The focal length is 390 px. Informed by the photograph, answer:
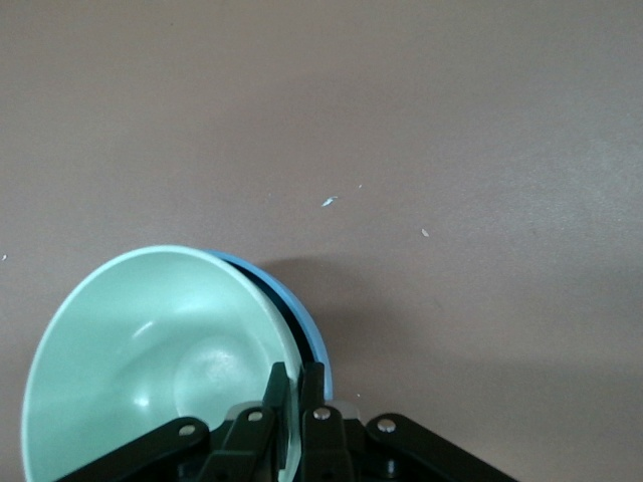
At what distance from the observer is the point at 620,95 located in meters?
0.204

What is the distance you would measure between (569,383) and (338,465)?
170 mm

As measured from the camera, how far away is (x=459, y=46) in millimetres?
223

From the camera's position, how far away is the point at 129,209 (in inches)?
10.28

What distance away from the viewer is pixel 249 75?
24.9 cm

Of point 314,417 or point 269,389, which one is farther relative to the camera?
point 269,389

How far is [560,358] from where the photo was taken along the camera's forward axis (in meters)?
0.203

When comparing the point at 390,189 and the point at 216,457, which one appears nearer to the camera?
the point at 216,457

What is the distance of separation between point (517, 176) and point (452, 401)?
0.422ft

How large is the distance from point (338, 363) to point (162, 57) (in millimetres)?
233

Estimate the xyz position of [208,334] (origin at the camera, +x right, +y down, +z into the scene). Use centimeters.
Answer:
(-6.1, 4.9, 20.4)

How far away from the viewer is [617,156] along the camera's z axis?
20.3 cm

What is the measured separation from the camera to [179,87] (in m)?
0.259

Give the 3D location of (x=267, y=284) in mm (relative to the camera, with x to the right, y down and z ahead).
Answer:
(-25, 18, 171)

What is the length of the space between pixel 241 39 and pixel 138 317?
0.605ft

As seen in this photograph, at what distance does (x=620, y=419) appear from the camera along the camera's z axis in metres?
0.195

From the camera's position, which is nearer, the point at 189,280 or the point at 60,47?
the point at 189,280
